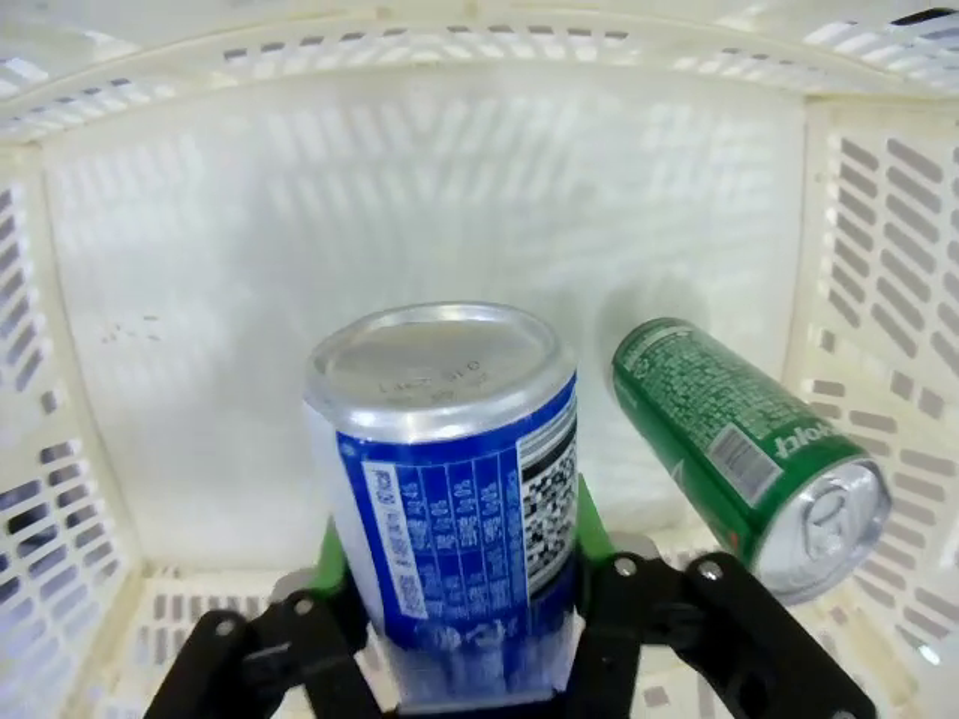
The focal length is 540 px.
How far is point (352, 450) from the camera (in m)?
0.090
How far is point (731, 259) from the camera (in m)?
0.229
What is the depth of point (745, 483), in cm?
13.9
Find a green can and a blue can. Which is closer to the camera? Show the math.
Green can: at (705, 406), depth ≈ 17.2 cm
Blue can: at (451, 511), depth ≈ 9.2 cm
Depths: 9.2 < 17.2
Closer: blue can
